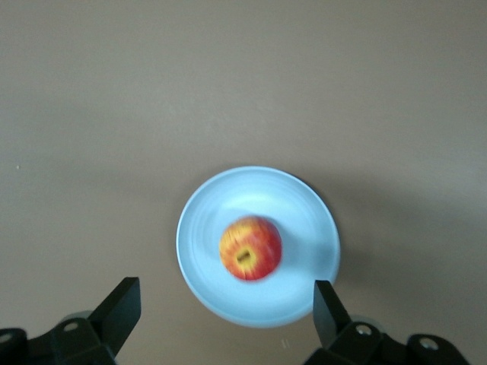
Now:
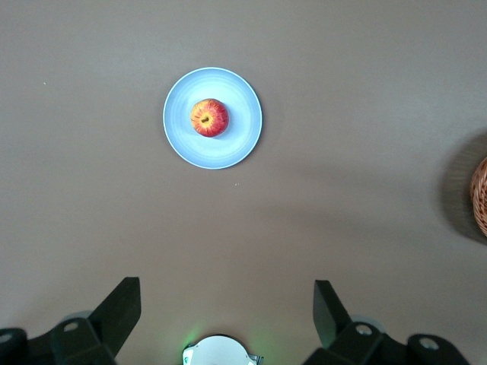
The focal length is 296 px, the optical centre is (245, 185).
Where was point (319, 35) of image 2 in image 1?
[442, 121]
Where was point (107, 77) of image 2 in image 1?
[103, 166]
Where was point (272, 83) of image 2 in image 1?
[355, 192]
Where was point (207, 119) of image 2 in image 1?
[246, 255]
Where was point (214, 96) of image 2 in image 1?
[259, 208]
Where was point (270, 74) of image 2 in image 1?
[353, 178]
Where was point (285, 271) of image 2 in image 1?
out of view
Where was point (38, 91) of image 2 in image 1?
[9, 179]
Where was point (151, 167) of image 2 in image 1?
[155, 301]
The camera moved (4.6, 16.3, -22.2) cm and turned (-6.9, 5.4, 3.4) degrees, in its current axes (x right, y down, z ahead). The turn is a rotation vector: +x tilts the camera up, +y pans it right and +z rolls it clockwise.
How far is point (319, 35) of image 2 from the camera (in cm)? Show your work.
Match in image 1: (442, 121)
Lens distortion: small
With the camera's turn undone = (442, 121) rotated by (6.9, -5.4, -3.4) degrees = (405, 77)
Disparity in x = 405 - 319 = 86 px
Pixels from centre = 405 - 245 = 160 px
Depth = (focal length · move right - pixels from centre · move ahead) / disparity = (296 · 4.6 - 160 · (-22.2)) / 86 = (1361.6 - (-3552)) / 86 = 4913.6 / 86 = 57.1 cm
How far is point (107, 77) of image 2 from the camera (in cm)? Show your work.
Match in image 1: (103, 166)
Lens distortion: small
With the camera's turn undone = (103, 166) rotated by (6.9, -5.4, -3.4) degrees = (63, 138)
Disparity in y = 138 - 77 = 61 px
Pixels from centre = 138 - 185 = -47 px
Depth = (focal length · move down - pixels from centre · move ahead) / disparity = (296 · 16.3 - (-47) · (-22.2)) / 61 = (4824.8 - 1043.4) / 61 = 3781.4 / 61 = 62.0 cm
